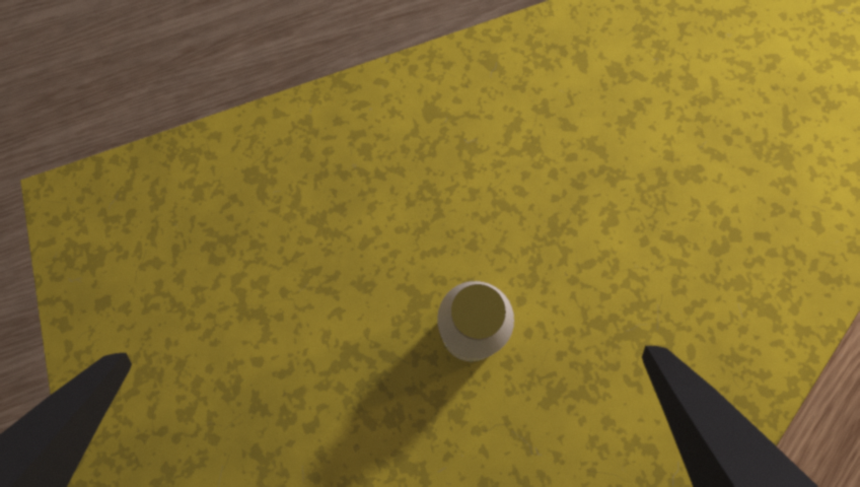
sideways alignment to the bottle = 3 cm to the right.
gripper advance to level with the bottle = 13 cm.
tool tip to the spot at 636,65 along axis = 39 cm.
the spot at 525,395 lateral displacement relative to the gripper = 8 cm to the right.
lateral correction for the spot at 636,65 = Right.
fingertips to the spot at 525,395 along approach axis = 18 cm.
